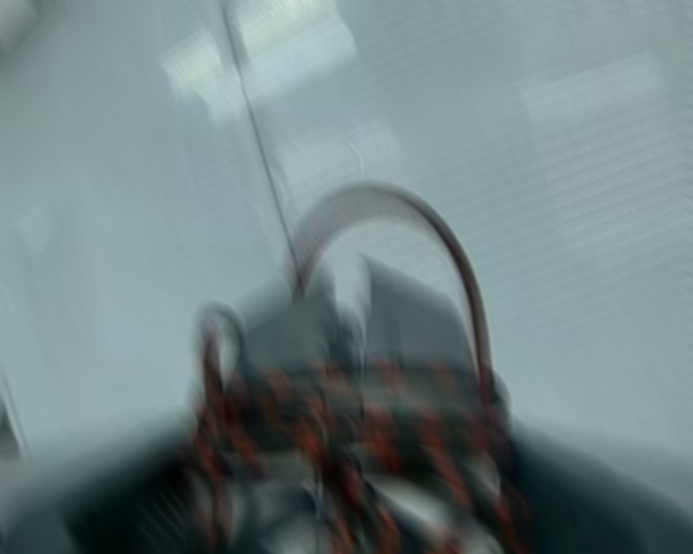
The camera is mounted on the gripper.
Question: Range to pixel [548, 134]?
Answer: 0.570 m.

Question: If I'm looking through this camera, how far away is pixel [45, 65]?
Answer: 0.885 m.

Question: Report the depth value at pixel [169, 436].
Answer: 0.091 m.

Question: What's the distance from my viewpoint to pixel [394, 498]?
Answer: 0.097 m.

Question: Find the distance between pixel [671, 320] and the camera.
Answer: 0.535 m.

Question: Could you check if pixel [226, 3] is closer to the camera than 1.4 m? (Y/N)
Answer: Y.

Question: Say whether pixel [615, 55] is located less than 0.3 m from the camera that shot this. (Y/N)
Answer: N.

